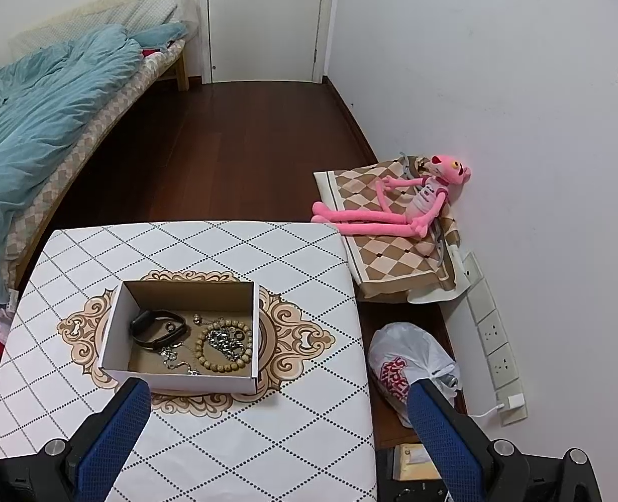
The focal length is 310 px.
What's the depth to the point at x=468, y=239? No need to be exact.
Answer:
77 centimetres
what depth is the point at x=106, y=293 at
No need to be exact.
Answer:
40 centimetres
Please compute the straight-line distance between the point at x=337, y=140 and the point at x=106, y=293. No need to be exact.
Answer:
150 centimetres
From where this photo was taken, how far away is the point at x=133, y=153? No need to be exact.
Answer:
141 centimetres
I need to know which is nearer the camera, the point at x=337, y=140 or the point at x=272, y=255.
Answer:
the point at x=272, y=255
